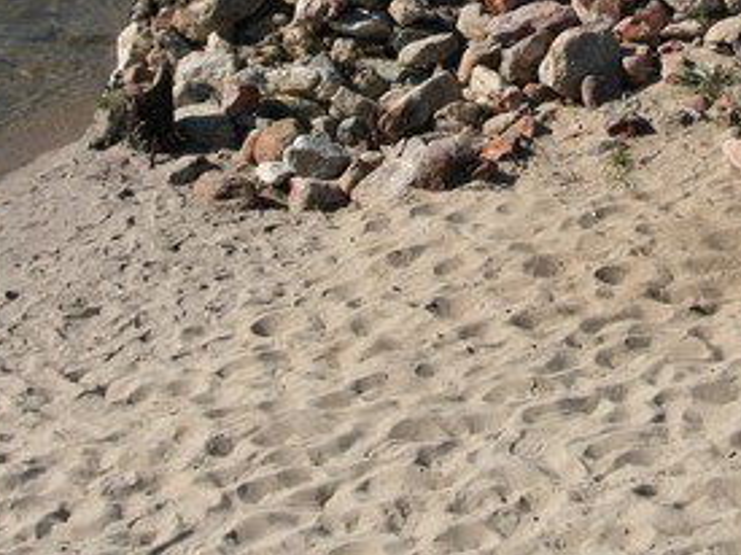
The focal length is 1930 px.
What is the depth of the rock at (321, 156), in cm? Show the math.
Edges: (283, 156), (351, 156)
Real span ≈ 27.3 cm
Span in pixels = 351 − 283 = 68 px
Depth = focal length × real span / span in pixels = 1930 × 27.3 / 68 = 774.8 cm
